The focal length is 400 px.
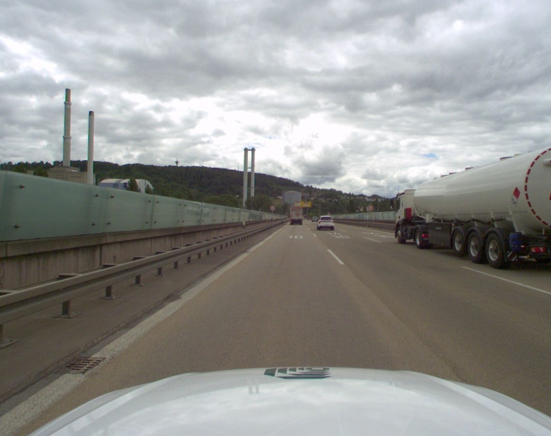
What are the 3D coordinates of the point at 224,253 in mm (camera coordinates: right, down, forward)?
(-2043, 1430, 16647)

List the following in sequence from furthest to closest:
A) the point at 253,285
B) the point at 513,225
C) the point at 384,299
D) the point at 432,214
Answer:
1. the point at 432,214
2. the point at 513,225
3. the point at 253,285
4. the point at 384,299

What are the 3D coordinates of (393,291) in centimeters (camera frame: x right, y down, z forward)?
(241, 147, 802)

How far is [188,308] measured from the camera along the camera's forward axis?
6.71 metres

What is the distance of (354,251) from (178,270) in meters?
9.04

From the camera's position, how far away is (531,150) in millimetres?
11428

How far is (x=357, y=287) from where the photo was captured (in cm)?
860

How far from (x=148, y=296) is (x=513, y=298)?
6.76 meters

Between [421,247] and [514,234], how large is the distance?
8.05m

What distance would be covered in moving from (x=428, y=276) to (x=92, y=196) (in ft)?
26.3

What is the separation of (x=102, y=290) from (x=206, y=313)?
252cm

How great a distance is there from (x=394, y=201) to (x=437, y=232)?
6793 mm

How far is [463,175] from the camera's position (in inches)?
574

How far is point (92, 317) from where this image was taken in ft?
19.3

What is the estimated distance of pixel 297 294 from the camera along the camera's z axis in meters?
7.93

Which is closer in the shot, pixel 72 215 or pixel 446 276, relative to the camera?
pixel 72 215

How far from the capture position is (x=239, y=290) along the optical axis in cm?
840

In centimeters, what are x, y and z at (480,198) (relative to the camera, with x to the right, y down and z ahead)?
(662, -62, 1254)

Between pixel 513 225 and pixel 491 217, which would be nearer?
pixel 513 225

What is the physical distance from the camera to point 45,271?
700 cm

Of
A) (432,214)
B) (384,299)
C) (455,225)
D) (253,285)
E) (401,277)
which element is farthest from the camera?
(432,214)

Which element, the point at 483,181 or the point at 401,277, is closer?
the point at 401,277

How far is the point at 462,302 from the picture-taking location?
22.7ft
